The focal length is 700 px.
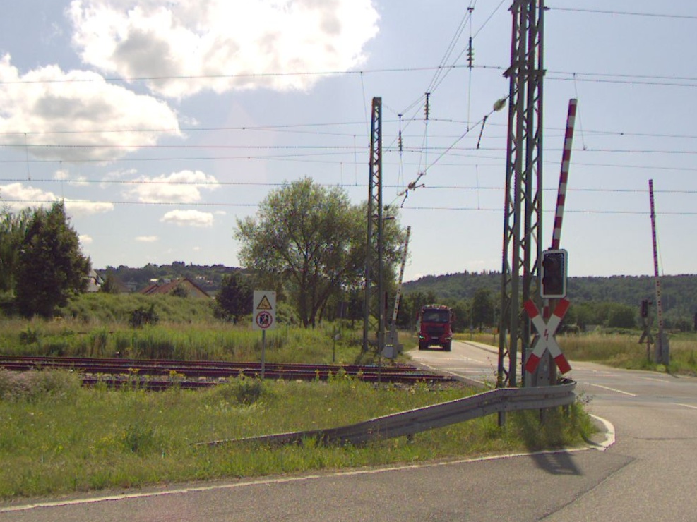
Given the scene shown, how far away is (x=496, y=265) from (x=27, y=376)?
9735 mm

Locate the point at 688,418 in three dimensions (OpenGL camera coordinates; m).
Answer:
(5.77, -2.66, -13.01)

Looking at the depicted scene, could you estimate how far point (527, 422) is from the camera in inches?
409

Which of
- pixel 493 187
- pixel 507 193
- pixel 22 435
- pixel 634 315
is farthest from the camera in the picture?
pixel 634 315

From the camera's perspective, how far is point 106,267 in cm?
7015

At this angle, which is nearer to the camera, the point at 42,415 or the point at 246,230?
the point at 42,415

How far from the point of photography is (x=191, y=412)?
11.0 metres

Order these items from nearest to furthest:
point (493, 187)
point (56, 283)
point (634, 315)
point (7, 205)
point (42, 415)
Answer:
point (42, 415), point (493, 187), point (634, 315), point (56, 283), point (7, 205)

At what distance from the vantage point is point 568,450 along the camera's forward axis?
29.5 ft

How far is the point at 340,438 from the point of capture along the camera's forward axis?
8.44 meters

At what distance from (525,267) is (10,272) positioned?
45265 mm

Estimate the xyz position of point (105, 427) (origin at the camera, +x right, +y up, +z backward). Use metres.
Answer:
(-2.98, -1.96, -8.08)

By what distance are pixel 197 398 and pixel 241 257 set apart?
4470 cm

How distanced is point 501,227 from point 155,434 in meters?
9.39

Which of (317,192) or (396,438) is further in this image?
(317,192)

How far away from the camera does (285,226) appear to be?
174 ft

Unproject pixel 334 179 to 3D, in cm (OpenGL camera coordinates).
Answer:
(-128, 613, -5590)

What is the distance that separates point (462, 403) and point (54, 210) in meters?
43.8

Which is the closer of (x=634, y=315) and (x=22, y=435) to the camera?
(x=22, y=435)

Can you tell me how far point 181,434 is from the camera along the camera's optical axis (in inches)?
318

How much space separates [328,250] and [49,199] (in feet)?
68.5

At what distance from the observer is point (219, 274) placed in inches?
2999

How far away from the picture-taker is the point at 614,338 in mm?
40751
